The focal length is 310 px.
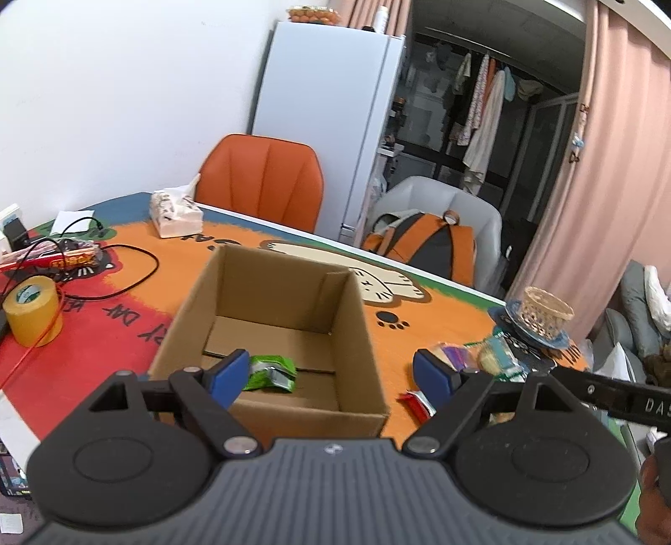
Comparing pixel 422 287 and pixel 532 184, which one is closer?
pixel 422 287

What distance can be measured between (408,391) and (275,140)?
110.0cm

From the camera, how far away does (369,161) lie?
1.162 meters

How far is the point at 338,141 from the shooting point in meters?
1.147

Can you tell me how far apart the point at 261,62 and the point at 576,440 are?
4.689 ft

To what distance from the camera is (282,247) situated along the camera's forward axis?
610 mm

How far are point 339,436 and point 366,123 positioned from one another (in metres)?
1.162

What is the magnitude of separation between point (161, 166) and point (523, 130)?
333.9cm

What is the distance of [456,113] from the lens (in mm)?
2324

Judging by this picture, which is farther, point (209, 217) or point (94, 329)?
point (209, 217)

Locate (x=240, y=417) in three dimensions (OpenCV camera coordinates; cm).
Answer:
(-5.6, 8.4, 17.2)

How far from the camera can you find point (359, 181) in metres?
1.205

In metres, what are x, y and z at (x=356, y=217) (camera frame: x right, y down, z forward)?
(0.096, -0.258, 1.272)

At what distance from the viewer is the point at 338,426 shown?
0.181m

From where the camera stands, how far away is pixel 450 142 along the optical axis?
2.894m

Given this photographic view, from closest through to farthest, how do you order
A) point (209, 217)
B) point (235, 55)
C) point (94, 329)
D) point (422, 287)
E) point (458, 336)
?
1. point (94, 329)
2. point (458, 336)
3. point (422, 287)
4. point (209, 217)
5. point (235, 55)

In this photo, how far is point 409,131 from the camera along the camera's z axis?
301.5 centimetres

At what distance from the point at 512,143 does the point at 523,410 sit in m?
3.560

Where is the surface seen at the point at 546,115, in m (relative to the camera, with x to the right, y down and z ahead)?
(2.027, -1.556, 2.144)

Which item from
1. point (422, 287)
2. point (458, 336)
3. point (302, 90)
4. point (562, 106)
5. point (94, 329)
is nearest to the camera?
point (94, 329)

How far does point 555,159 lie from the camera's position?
1.933m

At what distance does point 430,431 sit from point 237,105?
129.3cm

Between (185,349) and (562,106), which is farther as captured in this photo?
(562,106)
